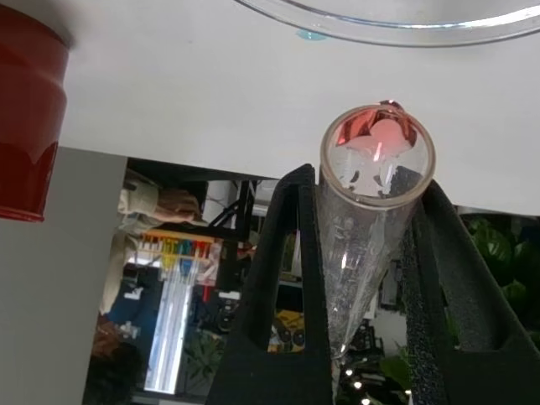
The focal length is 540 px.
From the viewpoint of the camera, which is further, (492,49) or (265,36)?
(265,36)

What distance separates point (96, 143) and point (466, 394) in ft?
1.673

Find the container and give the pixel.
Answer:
(418,33)

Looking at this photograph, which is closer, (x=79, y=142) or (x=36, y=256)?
(x=79, y=142)

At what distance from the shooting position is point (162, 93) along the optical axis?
0.341 meters

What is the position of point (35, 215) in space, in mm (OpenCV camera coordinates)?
(-109, 6, 263)

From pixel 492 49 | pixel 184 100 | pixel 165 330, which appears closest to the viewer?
pixel 492 49

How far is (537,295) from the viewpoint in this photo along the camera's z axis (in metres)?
2.030

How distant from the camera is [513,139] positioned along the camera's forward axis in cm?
30.8

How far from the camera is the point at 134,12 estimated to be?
235 millimetres

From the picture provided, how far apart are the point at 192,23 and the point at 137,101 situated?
143 millimetres

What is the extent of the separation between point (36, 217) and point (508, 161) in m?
0.287

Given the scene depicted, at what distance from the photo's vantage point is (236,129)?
39.7cm

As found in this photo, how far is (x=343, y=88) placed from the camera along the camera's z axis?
0.280 metres

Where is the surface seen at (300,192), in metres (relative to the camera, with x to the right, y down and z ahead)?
(0.007, -0.002, 0.120)

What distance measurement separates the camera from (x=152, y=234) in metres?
2.409

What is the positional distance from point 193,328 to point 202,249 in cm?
130.6

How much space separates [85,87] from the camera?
1.176ft
